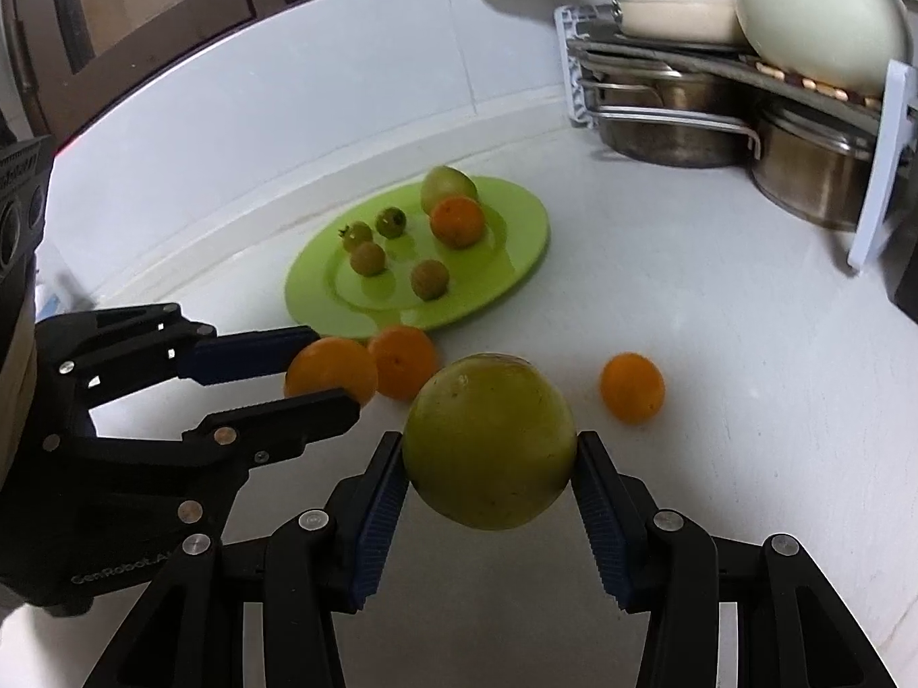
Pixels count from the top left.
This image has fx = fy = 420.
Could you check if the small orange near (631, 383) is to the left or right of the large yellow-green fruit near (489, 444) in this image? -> Right.
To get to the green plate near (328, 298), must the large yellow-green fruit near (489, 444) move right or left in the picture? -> Left.
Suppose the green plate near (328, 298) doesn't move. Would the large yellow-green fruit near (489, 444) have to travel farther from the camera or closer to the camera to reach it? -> Farther.
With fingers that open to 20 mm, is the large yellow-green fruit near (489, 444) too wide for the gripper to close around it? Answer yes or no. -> Yes.
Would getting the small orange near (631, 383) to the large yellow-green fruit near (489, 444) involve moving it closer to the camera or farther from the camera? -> Closer.
